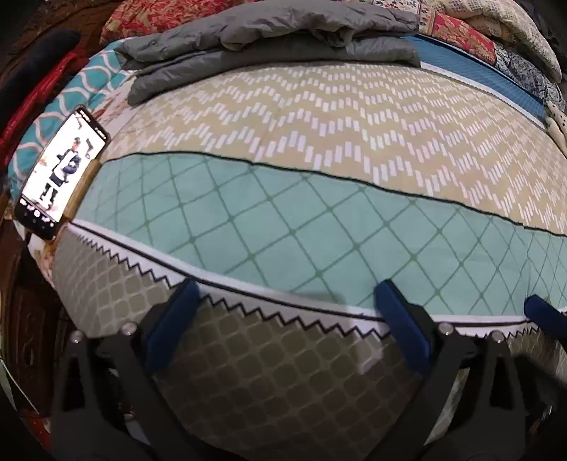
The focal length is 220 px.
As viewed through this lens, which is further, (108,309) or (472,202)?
(472,202)

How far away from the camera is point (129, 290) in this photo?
90 mm

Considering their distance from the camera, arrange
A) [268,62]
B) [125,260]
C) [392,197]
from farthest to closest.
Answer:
[268,62] > [392,197] > [125,260]

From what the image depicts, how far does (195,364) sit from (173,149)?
0.150 meters

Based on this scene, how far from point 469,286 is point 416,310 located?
5.4 centimetres

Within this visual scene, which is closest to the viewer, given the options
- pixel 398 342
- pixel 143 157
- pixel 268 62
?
pixel 398 342

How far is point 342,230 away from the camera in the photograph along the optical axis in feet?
0.376

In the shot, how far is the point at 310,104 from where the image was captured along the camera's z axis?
171 millimetres

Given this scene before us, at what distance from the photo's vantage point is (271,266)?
0.105 meters

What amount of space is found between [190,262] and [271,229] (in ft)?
0.153

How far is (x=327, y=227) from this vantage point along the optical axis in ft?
0.378

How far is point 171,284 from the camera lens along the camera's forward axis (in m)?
0.096

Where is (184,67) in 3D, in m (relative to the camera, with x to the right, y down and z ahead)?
(-0.132, -0.203, 0.206)

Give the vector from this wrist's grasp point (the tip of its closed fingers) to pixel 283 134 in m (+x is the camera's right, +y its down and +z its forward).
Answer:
(-0.002, -0.101, 0.022)

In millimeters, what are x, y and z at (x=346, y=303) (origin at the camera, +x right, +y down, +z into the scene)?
(28, 37, 95)

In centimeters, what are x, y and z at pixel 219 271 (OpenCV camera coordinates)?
(-3.3, 2.3, 10.2)

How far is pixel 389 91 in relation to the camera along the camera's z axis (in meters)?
0.189

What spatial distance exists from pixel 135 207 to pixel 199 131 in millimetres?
80

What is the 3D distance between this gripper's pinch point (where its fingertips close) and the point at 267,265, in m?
0.031

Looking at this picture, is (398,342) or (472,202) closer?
(398,342)

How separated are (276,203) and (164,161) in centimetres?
9.8

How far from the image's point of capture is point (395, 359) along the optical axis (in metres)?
0.078

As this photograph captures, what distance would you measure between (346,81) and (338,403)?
0.889 ft

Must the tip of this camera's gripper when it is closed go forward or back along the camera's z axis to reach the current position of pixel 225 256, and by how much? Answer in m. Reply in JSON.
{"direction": "back", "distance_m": 0.023}

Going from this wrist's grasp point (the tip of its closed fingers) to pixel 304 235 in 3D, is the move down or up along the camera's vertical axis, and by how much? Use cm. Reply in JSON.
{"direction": "up", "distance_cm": 2.9}

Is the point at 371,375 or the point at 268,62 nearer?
the point at 371,375

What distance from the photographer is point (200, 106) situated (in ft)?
0.592
